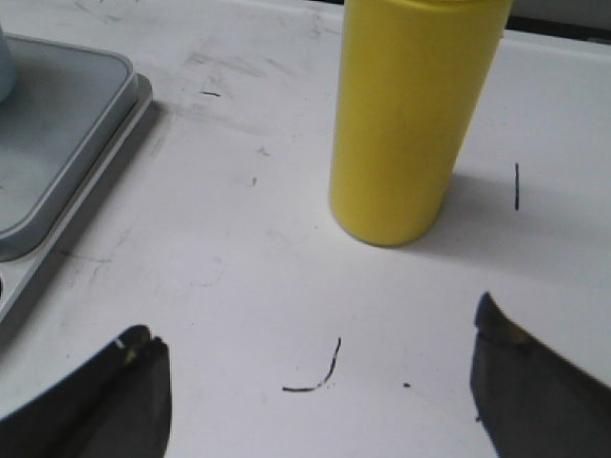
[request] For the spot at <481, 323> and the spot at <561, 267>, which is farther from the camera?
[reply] The spot at <561, 267> is deeper.
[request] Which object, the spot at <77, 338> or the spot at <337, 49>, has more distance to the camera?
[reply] The spot at <337, 49>, it's more distant.
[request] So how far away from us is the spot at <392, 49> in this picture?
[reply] Roughly 18.8 centimetres.
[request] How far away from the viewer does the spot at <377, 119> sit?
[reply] I'd estimate 21.7 centimetres.
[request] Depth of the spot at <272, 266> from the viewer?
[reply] 27.8 centimetres or so.
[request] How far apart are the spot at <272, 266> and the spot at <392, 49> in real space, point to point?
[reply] Somewhere around 13.3 centimetres.
